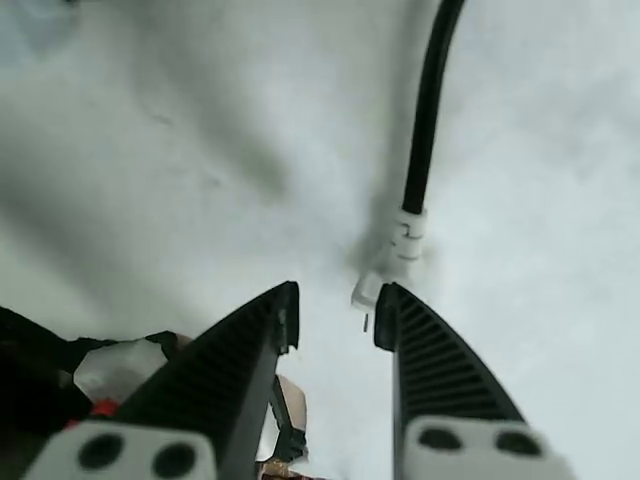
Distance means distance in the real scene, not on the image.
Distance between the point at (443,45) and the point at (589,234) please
Around 5.9 cm
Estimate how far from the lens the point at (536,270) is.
Around 12.1 cm
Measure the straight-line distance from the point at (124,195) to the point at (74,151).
Around 1.8 cm
